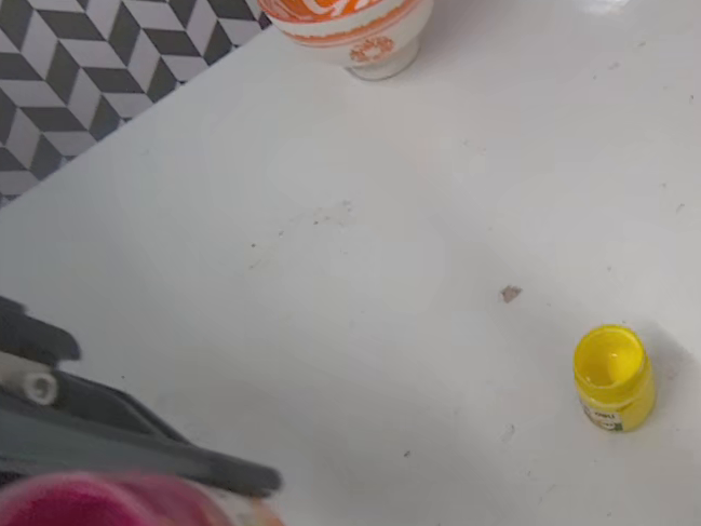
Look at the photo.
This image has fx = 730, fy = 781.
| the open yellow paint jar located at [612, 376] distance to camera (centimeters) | 29 |
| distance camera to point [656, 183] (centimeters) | 38 |
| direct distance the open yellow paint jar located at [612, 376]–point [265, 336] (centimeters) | 20 |
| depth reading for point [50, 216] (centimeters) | 56 |
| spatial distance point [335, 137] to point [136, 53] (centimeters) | 19 |
